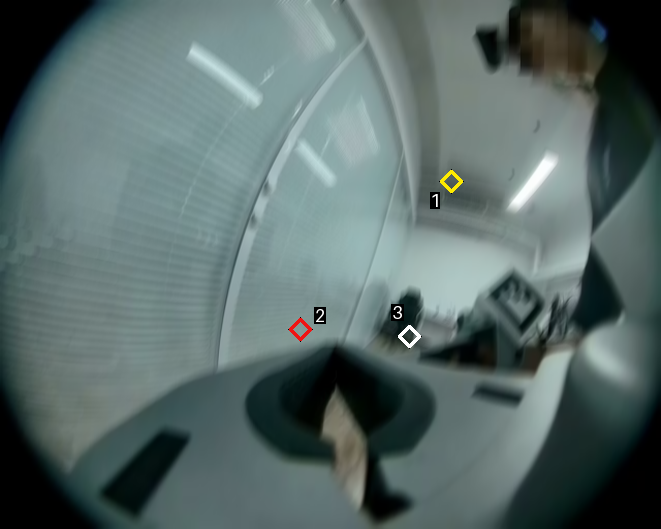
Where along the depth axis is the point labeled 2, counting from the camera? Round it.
0.8 metres.

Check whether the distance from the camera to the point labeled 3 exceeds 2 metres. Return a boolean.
True

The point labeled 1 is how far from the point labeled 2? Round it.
4.0 metres.

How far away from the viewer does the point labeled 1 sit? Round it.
2.7 metres.

